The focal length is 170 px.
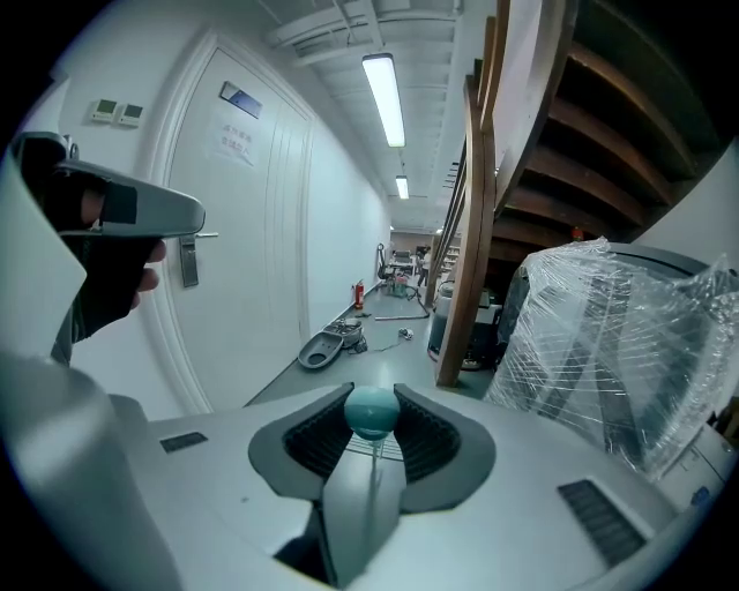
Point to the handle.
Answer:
[191,246]

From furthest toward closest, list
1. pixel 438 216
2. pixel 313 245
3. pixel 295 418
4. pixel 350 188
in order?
1. pixel 438 216
2. pixel 350 188
3. pixel 313 245
4. pixel 295 418

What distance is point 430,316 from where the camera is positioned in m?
3.209

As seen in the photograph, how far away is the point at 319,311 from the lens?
214.1 centimetres

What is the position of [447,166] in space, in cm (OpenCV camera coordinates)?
(160.3, -268.0, 300.7)

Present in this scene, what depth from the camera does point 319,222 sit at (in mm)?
1836

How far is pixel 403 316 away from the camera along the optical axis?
3159 mm

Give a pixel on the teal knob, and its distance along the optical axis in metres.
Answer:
(373, 412), 0.084 metres

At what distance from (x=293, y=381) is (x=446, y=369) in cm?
131.9

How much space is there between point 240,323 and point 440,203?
18.245 feet

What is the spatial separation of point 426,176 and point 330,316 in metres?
4.041

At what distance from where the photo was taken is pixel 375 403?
8.8 cm

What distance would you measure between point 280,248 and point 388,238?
4415mm

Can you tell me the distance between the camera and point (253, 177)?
86.9cm

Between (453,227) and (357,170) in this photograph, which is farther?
(357,170)

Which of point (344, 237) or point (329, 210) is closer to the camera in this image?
point (329, 210)

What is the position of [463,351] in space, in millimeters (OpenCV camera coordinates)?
(750, 464, 1280)

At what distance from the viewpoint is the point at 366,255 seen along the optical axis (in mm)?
3824

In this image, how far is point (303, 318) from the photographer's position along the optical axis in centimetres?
169.5
